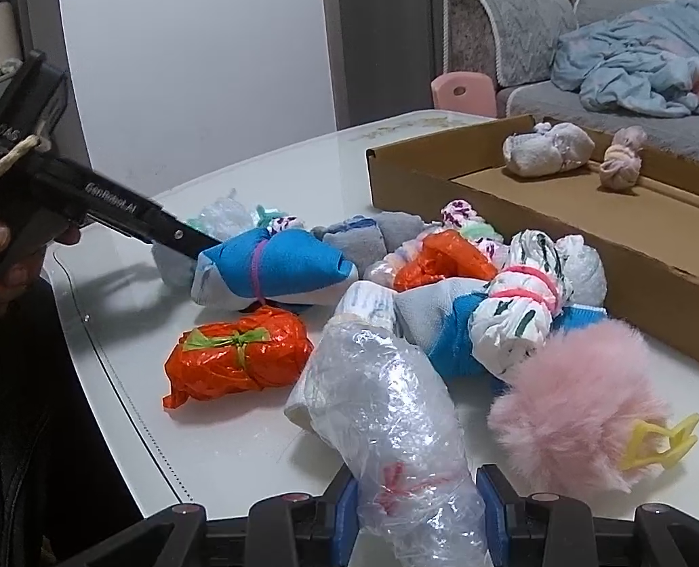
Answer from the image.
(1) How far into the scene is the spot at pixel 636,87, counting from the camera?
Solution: 111.3 cm
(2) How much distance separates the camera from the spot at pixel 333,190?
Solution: 50.6 cm
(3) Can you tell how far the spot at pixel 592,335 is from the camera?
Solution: 15.9 cm
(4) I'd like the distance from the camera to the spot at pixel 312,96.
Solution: 163.9 cm
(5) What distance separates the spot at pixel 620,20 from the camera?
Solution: 132.4 cm
